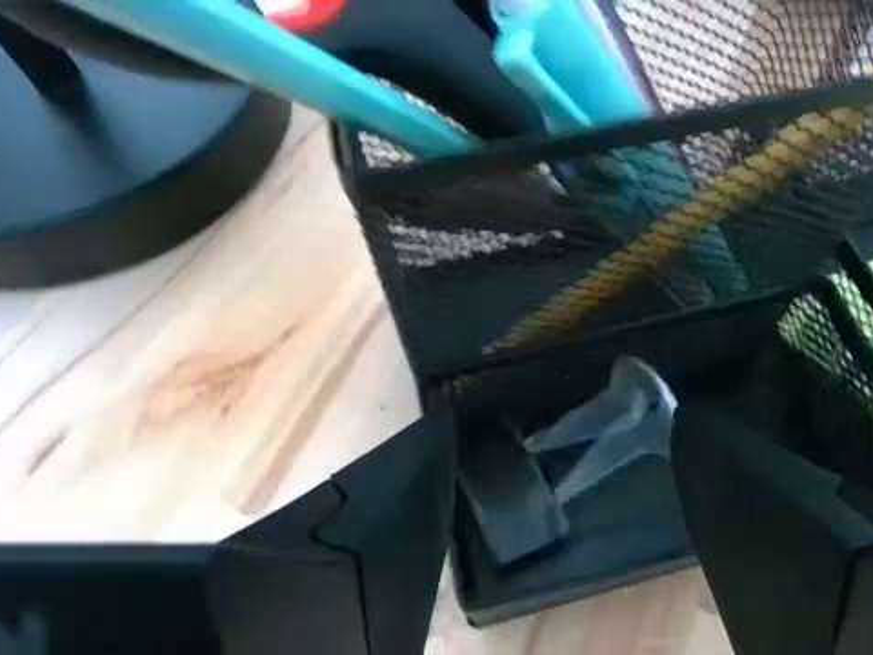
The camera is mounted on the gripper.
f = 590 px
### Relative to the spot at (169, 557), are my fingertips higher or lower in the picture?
higher

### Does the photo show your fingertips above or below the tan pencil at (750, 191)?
below

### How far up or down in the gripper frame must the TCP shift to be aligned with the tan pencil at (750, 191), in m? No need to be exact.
0.04 up

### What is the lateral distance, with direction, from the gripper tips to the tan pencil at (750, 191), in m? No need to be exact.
0.03 to the right

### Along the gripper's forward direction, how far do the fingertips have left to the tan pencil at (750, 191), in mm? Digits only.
14

